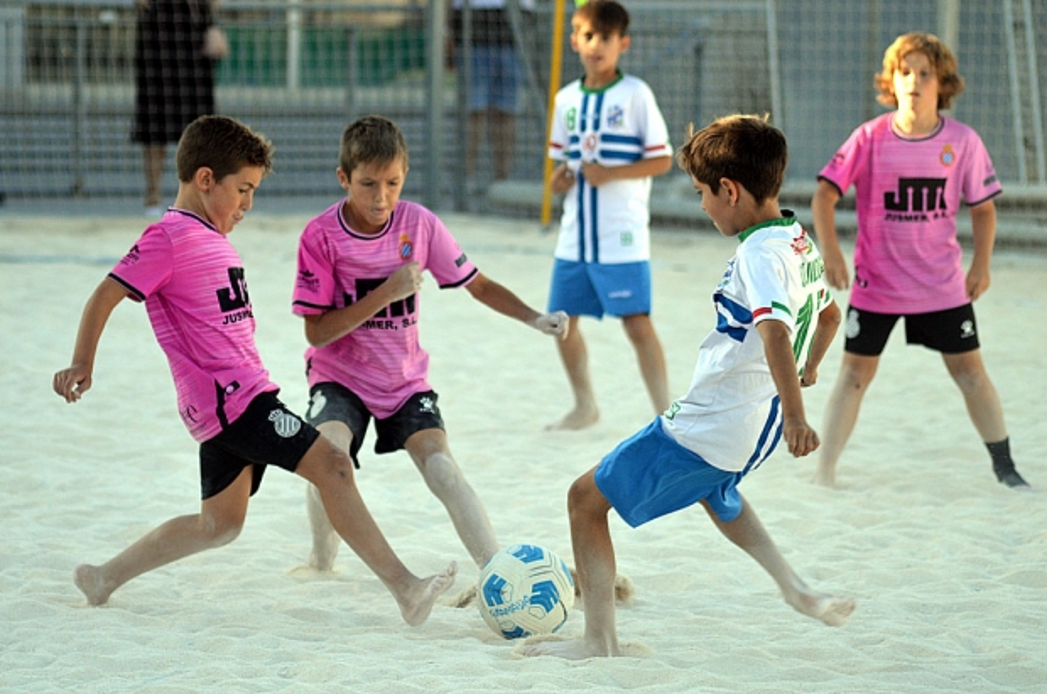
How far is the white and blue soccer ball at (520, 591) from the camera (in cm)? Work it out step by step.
Endpoints: (476, 591), (575, 591)
Physical size ≈ 26.3 cm
Apparent size = 575 − 476 = 99 px
Focal length ≈ 2830 px
Distance from the camera = focal length × physical size / apparent size = 2830 × 26.3 / 99 = 751.8 cm
